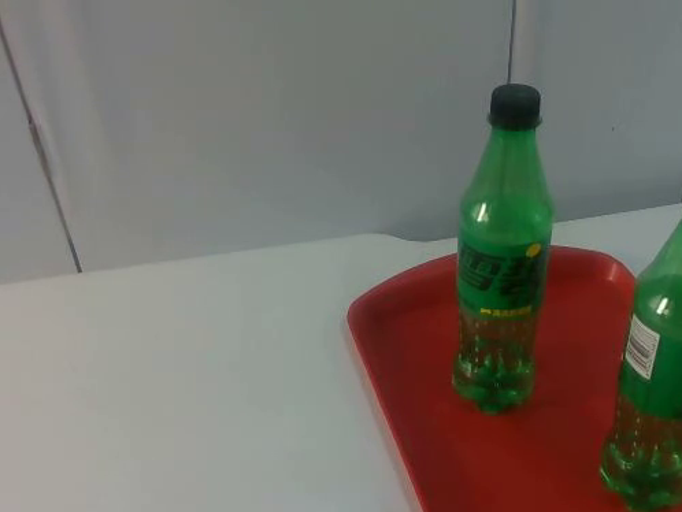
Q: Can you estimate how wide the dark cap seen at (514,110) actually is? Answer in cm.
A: 2.7 cm
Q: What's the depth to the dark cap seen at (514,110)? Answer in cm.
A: 47.9 cm
